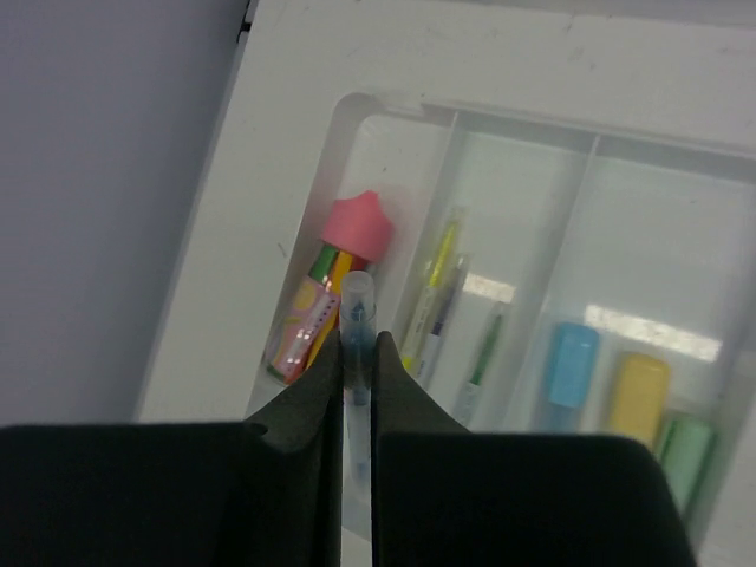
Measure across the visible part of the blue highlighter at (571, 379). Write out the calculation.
Real size: about 2.3 cm
Edges: (546, 374), (589, 383)
Size in pixels = sqrt((589 - 546)^2 + (383 - 374)^2) = 44 px
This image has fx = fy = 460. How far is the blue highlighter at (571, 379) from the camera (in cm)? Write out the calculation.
Depth = focal length * real size / size in pixels = 460 * 2.3 / 44 = 24.0 cm
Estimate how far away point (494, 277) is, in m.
0.29
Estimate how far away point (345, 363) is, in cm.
13.9
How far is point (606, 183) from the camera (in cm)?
26.8
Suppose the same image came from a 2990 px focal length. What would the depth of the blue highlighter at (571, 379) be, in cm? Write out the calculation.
Depth = focal length * real size / size in pixels = 2990 * 2.3 / 44 = 156.3 cm
